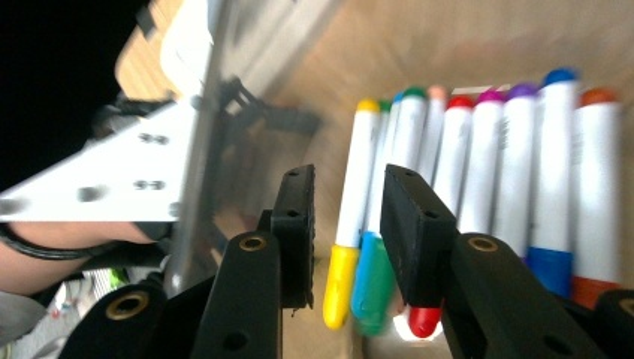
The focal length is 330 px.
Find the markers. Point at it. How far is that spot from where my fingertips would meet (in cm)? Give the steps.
Where the fingertips would meet: at (342, 198), depth: about 11.2 cm
Markers: at (480, 186), depth: about 17.0 cm
Ahead = object depth - fingertip depth = 17.0 - 11.2 = 5.8 cm
Right of the fingertips: about 7.7 cm
Down from the fingertips: about -0.3 cm
Total distance = sqrt(ahead^2 + right^2 + down^2) = sqrt(5.8^2 + 7.7^2 + (-0.3)^2) = 9.6 cm
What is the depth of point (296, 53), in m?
0.273
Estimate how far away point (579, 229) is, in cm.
14.9
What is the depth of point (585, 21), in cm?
17.4
